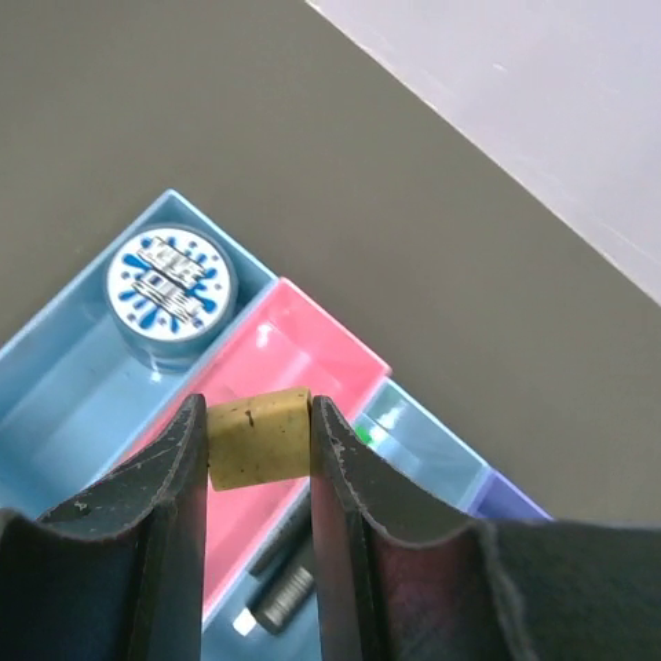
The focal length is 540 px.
**I'm about to grab the blue patterned round tin at 172,288. How wide is it? Report lengths in millimetres. A rough figure will do. Reply in plain English.**
roughly 64 mm

**Compare the light blue tray at 53,409 with the tan eraser at 258,434: which one is closer to the camera? Reply in plain English.**
That would be the tan eraser.

